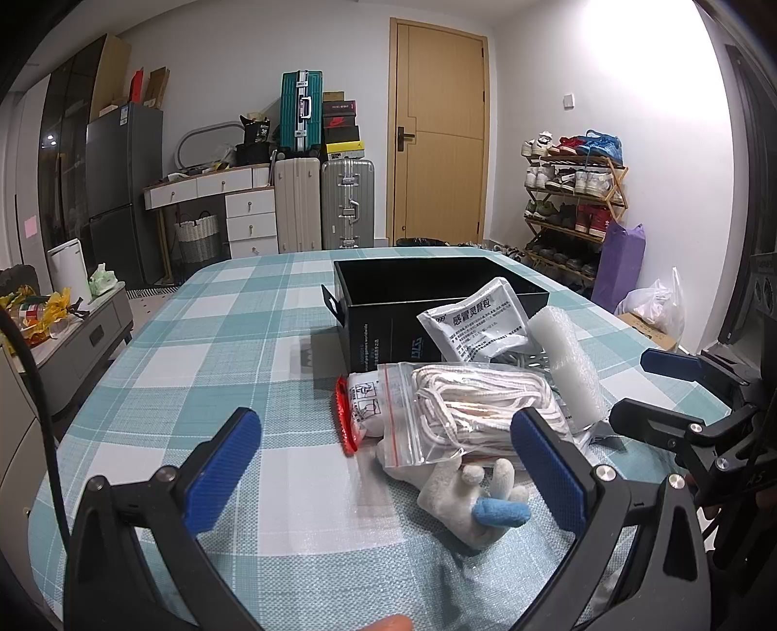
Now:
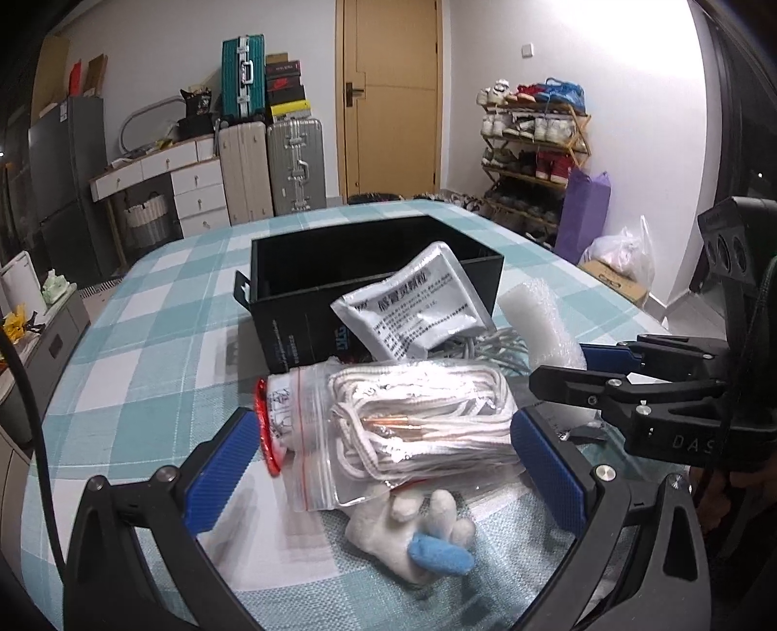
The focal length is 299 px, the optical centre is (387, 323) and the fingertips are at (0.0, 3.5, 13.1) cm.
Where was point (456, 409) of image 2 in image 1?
[512, 403]
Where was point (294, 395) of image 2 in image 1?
[382, 384]
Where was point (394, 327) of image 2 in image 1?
[463, 340]
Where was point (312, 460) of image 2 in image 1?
[400, 430]
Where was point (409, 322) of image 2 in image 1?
[475, 337]
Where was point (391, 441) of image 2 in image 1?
[468, 416]
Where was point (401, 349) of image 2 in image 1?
[468, 358]
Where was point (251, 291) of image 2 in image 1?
[342, 300]
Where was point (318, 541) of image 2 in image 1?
[386, 512]
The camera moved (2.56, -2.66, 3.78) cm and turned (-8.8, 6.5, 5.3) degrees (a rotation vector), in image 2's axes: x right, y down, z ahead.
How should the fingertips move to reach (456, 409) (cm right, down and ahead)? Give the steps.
Same point in image 1: (512, 403)
Lens distortion: small
Corrected for the turn = (512, 403) rotated by (8.8, -6.5, -5.3) degrees = (476, 344)
Shift in y = 344 − 409 = -65 px
Pixels from centre = 344 − 323 = 21 px
Depth = (focal length × move down − pixels from centre × move ahead) / shift = (299 × (-2.66) − 21 × 3.78) / (-65) = (-795.34 − 79.38) / (-65) = -874.72 / (-65) = 13.5 cm
Right of the camera ≈ 3.3 cm
Down from the camera ≈ 4.1 cm
Offset = (right, down, depth) − fingertips = (3.3, 4.1, 13.5) − (0.0, 3.5, 13.1) = (3.3, 0.6, 0.4) cm
Between the fingers? maybe
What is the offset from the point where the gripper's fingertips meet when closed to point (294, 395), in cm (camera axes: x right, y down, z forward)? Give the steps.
Same point in image 1: (382, 384)
Lens distortion: too large to triangulate
Depth by eye ≈ 16.2 cm
Right of the camera ≈ -5.3 cm
Down from the camera ≈ 4.2 cm
Offset = (right, down, depth) − fingertips = (-5.3, 4.2, 16.2) − (0.0, 3.5, 13.1) = (-5.3, 0.7, 3.1) cm
Between the fingers? no
